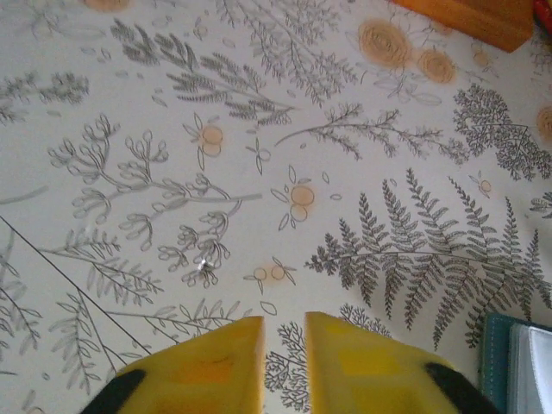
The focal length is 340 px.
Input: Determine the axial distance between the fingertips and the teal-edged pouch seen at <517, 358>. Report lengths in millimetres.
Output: 52 mm
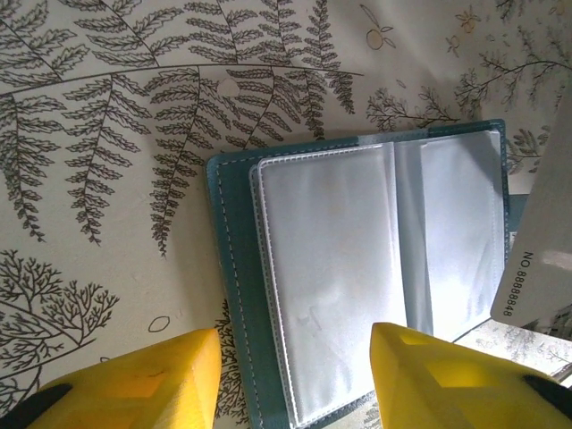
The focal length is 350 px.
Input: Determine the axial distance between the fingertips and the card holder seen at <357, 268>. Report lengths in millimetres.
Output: 37 mm
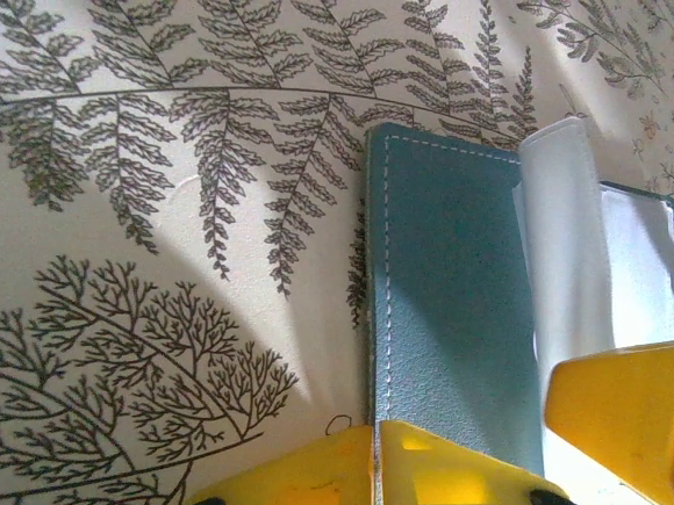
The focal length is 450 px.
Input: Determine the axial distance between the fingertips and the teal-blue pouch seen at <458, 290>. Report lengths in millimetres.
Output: 29 mm
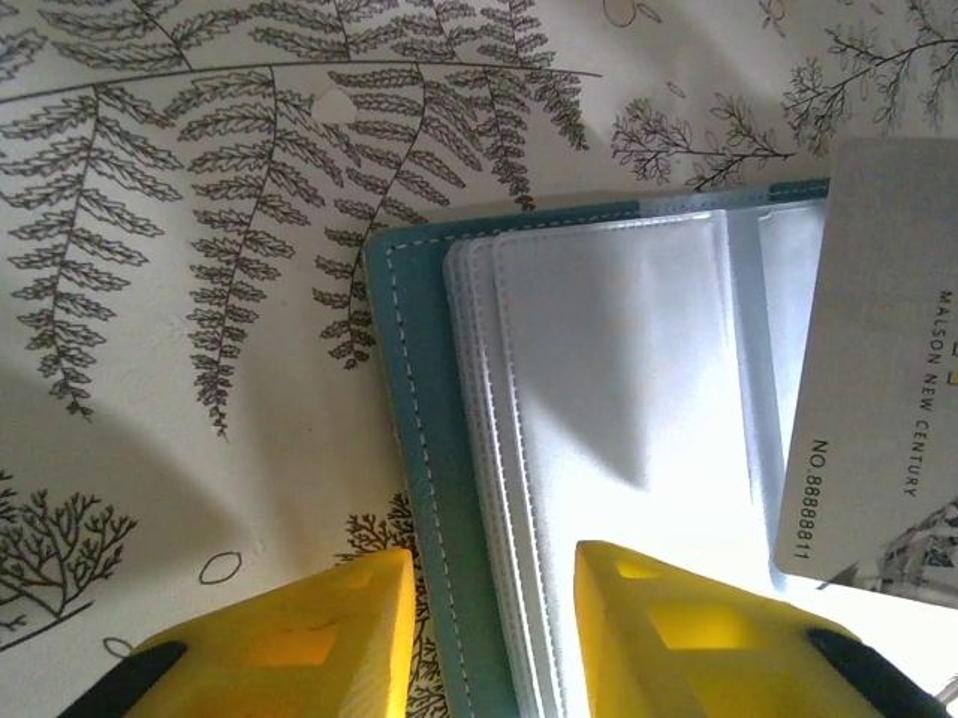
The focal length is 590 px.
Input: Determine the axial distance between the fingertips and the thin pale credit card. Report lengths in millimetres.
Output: 27 mm
